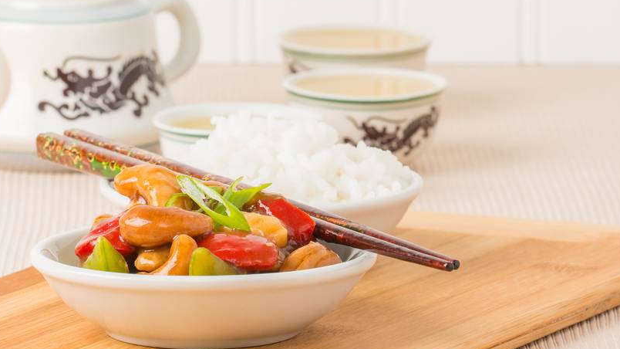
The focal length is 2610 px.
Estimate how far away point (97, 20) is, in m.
1.265
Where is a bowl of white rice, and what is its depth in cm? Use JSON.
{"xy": [302, 166], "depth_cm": 103.7}
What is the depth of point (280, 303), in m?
0.913
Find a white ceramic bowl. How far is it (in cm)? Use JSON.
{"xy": [196, 299], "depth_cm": 90.4}
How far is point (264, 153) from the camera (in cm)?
105.1
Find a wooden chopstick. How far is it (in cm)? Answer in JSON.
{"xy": [122, 159], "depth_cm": 103.7}
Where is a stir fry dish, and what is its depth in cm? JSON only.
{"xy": [198, 229], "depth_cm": 92.2}
